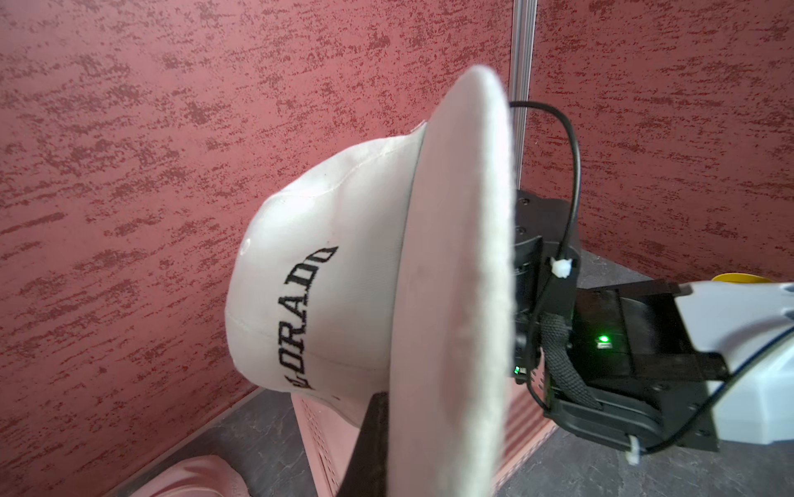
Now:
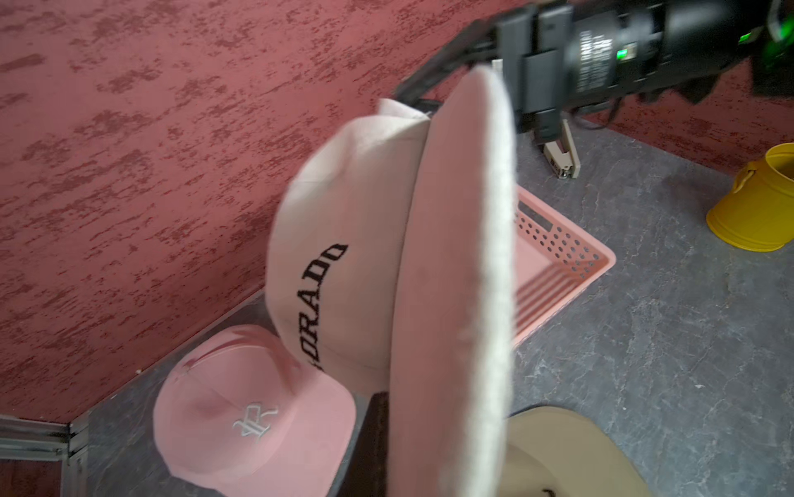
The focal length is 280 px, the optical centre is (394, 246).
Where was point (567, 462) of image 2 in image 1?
out of view
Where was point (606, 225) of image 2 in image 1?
hidden
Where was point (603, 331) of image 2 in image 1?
[588, 474]
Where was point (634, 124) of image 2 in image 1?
[597, 241]
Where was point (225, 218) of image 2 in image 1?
[202, 335]
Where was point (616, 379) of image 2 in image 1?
out of view
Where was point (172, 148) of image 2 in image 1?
[161, 276]
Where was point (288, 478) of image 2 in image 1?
out of view
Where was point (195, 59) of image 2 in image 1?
[194, 206]
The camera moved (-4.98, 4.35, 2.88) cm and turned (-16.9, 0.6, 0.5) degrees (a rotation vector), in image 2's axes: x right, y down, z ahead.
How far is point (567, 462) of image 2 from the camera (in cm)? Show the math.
Same point in image 1: out of view, so can't triangulate
Depth ≈ 30.7 cm
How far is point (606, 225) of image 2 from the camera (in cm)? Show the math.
Same point in image 1: hidden, so can't triangulate
Depth ≈ 49.3 cm
